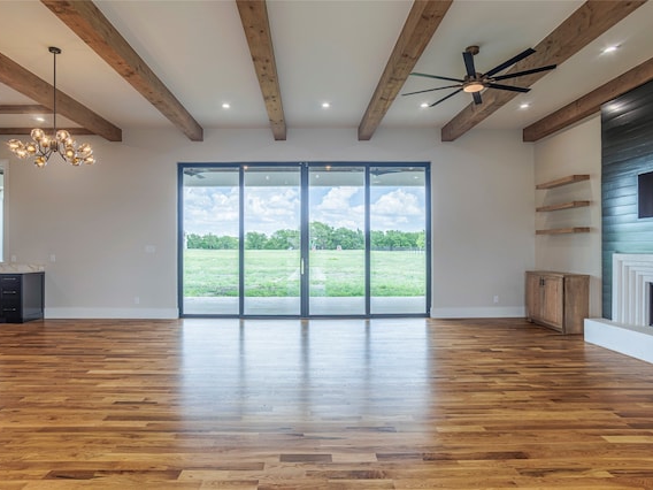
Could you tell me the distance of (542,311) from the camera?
5639mm

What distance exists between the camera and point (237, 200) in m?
6.29

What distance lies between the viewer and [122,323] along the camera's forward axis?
5.64m

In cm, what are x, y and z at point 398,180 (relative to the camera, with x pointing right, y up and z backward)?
(129, 118, -640)

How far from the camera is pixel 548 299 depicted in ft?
18.0

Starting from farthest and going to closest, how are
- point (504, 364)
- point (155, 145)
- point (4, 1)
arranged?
point (155, 145) > point (504, 364) > point (4, 1)

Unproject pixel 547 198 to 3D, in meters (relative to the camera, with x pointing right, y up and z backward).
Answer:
(3.78, 0.80, -6.15)

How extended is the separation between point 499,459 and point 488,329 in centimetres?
358

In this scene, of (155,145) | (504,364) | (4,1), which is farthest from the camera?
(155,145)

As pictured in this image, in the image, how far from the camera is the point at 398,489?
1.86 metres

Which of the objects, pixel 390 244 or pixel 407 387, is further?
pixel 390 244

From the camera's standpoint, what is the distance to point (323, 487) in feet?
6.11

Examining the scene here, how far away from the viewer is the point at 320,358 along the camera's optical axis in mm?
3945

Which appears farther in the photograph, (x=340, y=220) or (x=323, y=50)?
(x=340, y=220)

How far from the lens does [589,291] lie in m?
5.21

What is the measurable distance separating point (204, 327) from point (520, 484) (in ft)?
15.1

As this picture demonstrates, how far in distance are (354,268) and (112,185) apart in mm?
4564

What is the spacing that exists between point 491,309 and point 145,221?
20.8 feet

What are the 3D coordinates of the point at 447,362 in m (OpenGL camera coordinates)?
(1.30, -1.27, -3.84)

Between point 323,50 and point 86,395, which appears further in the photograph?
point 323,50

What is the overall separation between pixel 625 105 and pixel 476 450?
4749 millimetres

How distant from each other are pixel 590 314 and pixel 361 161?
4.19 metres

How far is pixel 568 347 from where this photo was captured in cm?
448
